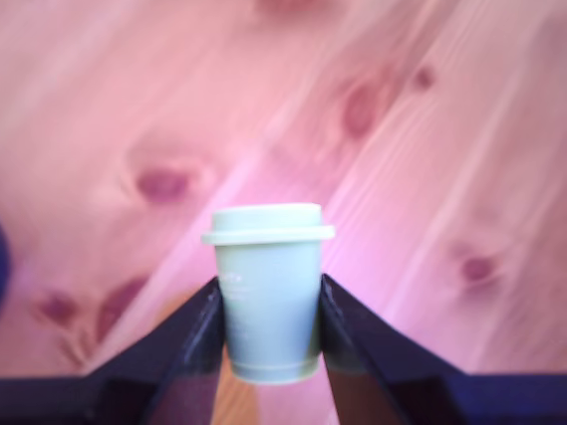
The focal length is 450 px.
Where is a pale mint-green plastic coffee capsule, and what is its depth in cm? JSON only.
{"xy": [266, 245], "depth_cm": 10.3}
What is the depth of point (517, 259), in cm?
21.0
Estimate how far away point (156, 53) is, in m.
0.22
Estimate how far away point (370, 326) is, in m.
0.09
